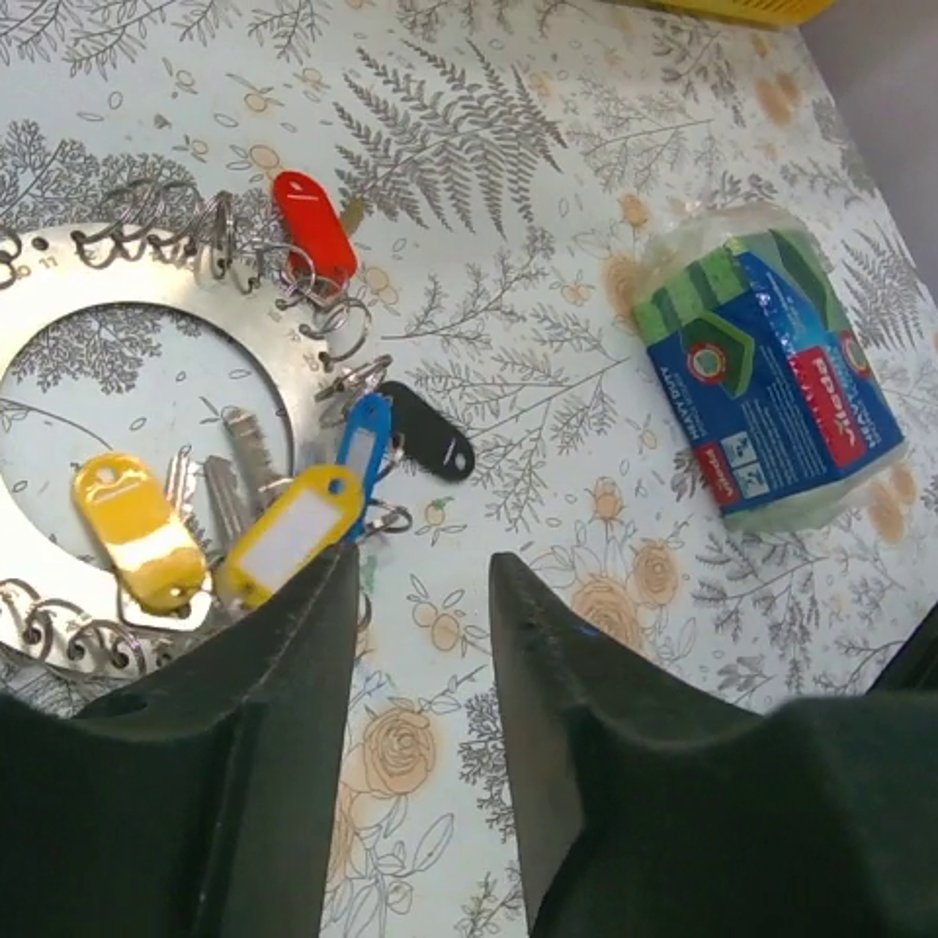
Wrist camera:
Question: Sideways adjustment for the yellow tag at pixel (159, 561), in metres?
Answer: Left: 0.073 metres.

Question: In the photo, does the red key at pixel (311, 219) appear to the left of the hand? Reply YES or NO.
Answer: YES.

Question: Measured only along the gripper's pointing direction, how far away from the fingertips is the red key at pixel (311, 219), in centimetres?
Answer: 16.4 centimetres.

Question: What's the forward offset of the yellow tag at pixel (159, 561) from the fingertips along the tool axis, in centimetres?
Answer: 3.4 centimetres.

